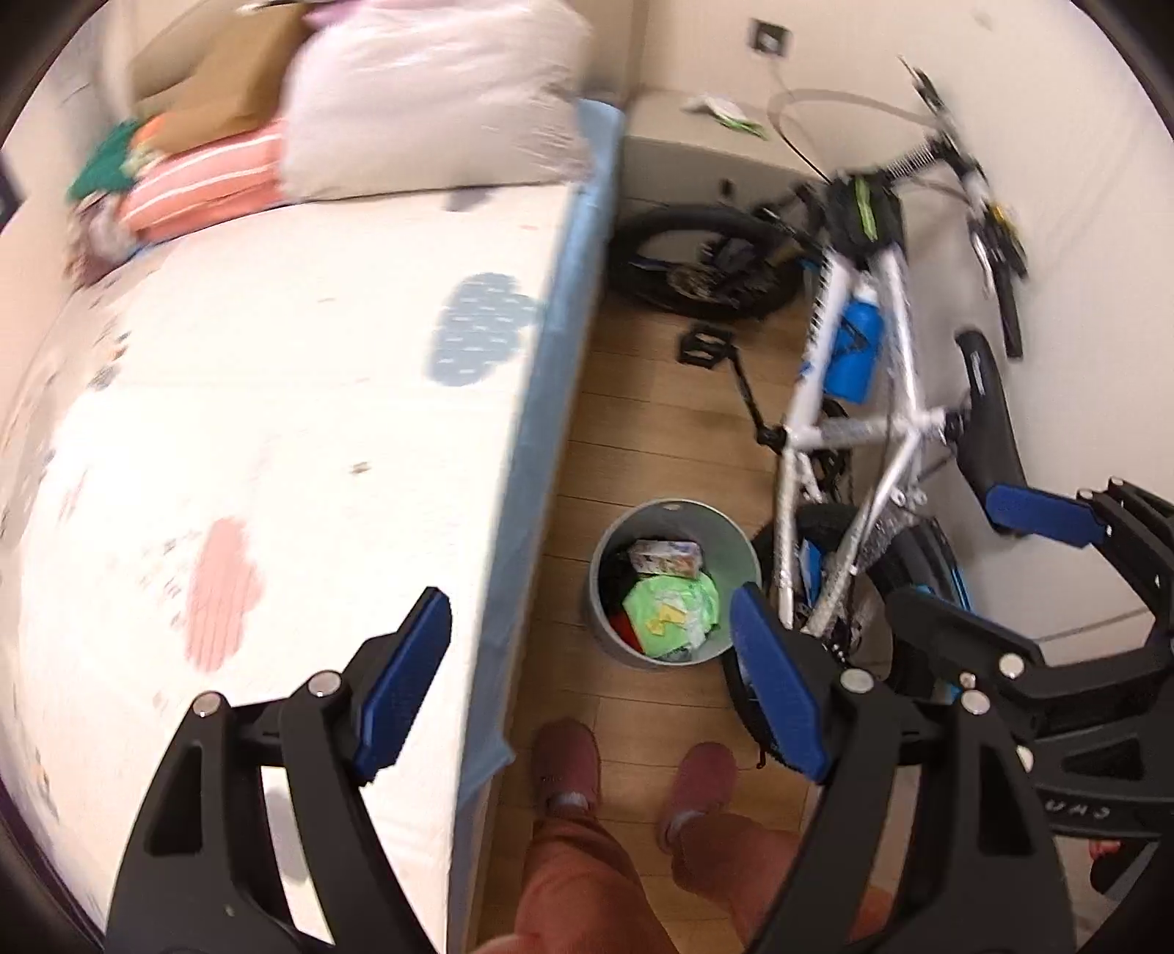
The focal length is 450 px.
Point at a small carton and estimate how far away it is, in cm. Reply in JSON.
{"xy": [665, 558], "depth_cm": 74.1}
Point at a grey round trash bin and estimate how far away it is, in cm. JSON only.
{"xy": [723, 533], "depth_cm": 60.9}
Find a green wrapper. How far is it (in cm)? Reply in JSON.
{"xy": [672, 606], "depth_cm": 73.1}
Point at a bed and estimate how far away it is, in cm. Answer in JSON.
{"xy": [257, 478], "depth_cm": 36.0}
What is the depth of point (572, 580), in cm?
81.7
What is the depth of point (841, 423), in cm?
54.8
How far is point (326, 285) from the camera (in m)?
0.46
